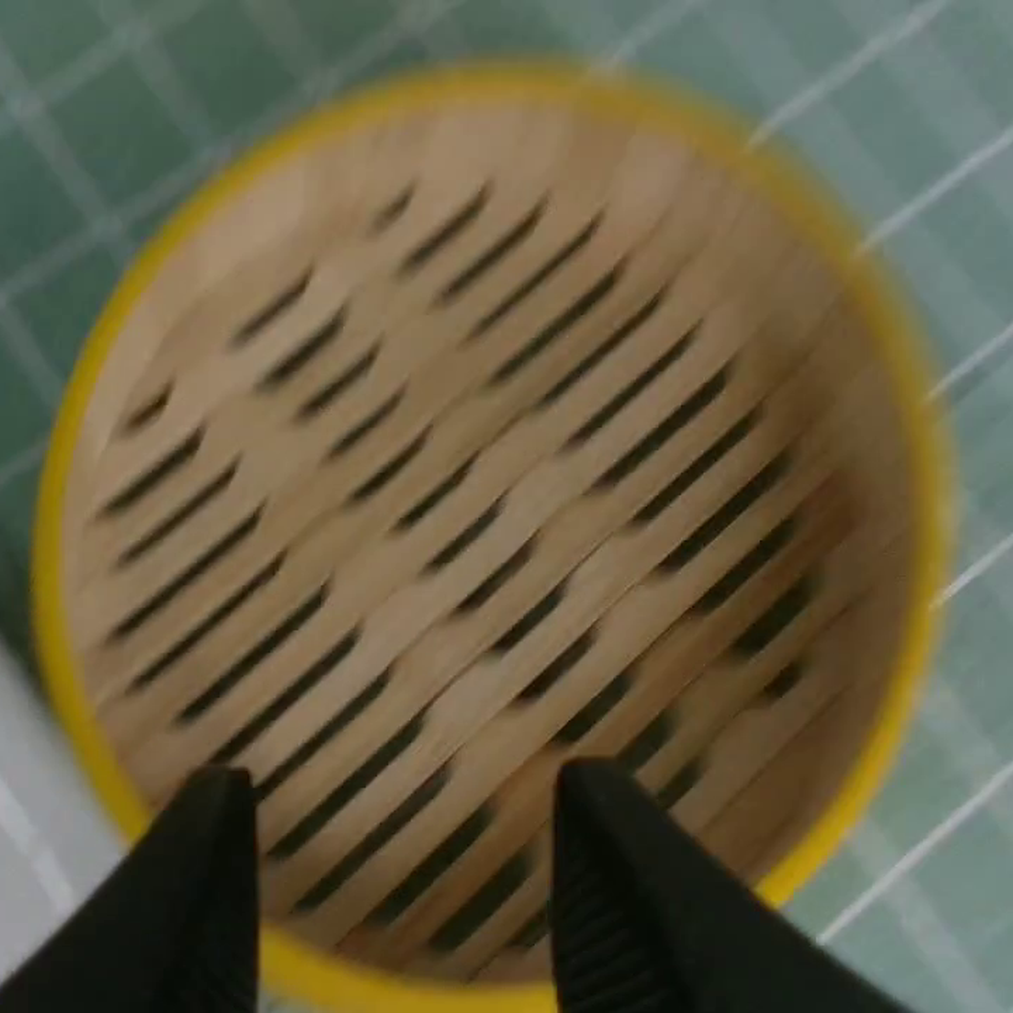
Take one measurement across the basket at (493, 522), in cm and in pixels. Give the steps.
True size ≈ 23.7 cm
Edges: (69, 730), (913, 339)
Size in pixels = sqrt((913 - 69)^2 + (730 - 339)^2) = 930 px
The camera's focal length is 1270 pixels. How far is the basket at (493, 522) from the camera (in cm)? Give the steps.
Distance = focal length * true size / size in pixels = 1270 * 23.7 / 930 = 32.4 cm
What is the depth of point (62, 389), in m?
0.368
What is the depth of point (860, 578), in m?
0.328
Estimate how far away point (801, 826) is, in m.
0.289
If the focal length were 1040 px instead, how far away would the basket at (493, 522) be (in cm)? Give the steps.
Distance = focal length * true size / size in pixels = 1040 * 23.7 / 930 = 26.5 cm
